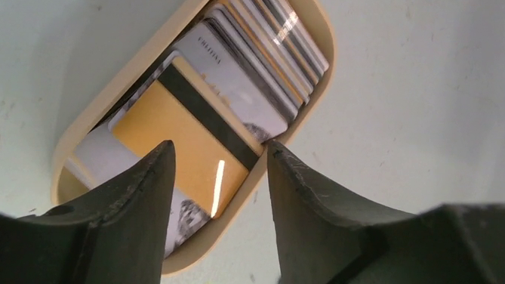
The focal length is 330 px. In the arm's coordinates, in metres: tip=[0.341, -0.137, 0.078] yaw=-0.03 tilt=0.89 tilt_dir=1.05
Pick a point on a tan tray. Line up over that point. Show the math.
Tan tray: pixel (67, 188)
Spot straight below the gripper: (189, 135)
Offset right in the image: about -0.061 m
Offset up in the image: about -0.021 m
Image right, in the arm's axes = (cos(yaw), sin(yaw)) = (cos(-0.03), sin(-0.03)) = (1.000, -0.030)
Image up, in the arm's axes = (-sin(yaw), cos(yaw)) = (0.030, 1.000)
Move = offset right * image right + offset up * image up = -0.061 * (1.000, -0.030) + (-0.021) * (0.030, 1.000) = (-0.062, -0.019) m
Goal = tip + move = (0.341, -0.137) + (-0.062, -0.019) = (0.279, -0.156) m
Length of the move = sqrt((-0.062)^2 + (-0.019)^2) = 0.065 m
Lined up before moving (within 0.02 m)? 0.065 >= 0.02, so no
